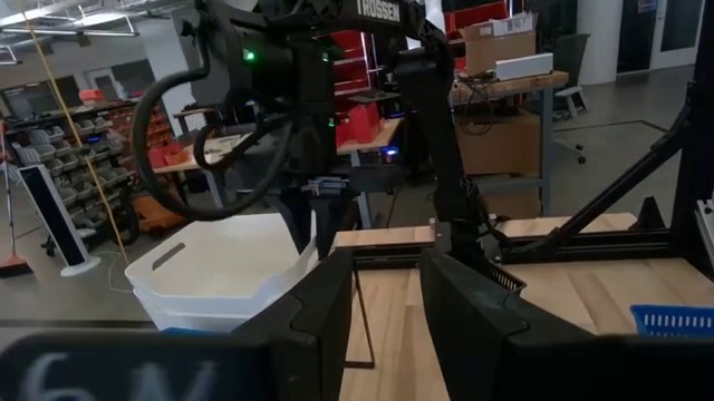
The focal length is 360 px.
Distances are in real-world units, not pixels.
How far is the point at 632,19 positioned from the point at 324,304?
22.246 ft

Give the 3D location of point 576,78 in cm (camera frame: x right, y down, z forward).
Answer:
(188.8, -109.2, 311.5)

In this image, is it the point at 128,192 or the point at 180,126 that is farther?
the point at 180,126

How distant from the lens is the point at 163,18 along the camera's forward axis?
4.835 metres

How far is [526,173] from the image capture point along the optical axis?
228.3 cm

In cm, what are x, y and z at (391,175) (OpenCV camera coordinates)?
(2.9, -2.6, 33.2)

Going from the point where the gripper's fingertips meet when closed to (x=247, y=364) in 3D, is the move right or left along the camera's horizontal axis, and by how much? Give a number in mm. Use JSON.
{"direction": "left", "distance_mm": 21}

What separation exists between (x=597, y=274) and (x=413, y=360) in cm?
36.5

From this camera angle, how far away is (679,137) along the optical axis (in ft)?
1.808

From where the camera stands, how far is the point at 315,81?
0.320 m

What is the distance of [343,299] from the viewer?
8.1 cm

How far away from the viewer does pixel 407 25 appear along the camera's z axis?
0.455 metres

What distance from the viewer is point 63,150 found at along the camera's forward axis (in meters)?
3.321

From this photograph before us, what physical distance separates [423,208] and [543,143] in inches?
43.07

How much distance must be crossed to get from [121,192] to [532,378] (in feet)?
13.596

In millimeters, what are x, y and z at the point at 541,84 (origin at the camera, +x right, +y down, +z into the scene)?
(998, -656, 1963)

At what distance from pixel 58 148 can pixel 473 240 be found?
4068mm

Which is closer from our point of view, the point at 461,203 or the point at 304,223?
the point at 304,223

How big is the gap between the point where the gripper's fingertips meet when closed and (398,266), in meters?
0.647

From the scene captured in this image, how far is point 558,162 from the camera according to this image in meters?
3.327

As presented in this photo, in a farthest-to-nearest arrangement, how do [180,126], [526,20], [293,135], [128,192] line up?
[180,126] > [128,192] > [526,20] > [293,135]

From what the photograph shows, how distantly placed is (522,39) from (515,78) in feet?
1.240

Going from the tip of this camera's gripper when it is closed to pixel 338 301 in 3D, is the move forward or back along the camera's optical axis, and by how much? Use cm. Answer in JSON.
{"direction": "back", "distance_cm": 3.6}

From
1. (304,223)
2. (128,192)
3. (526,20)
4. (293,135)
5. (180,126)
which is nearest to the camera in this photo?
(293,135)

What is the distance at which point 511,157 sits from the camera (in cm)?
226.2

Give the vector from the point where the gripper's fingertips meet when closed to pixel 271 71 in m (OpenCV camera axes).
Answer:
(-0.081, -0.126, 0.182)
